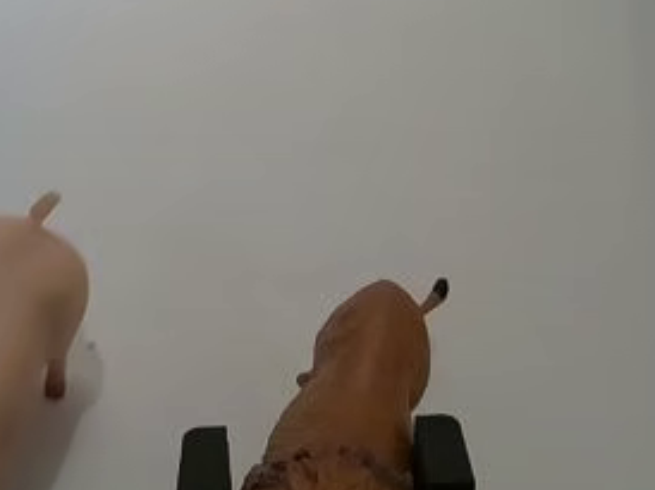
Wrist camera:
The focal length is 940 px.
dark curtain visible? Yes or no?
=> No
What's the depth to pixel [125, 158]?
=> 27.9 centimeters
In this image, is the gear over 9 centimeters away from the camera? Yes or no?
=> Gear not found
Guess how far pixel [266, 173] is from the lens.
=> 29.1 centimeters
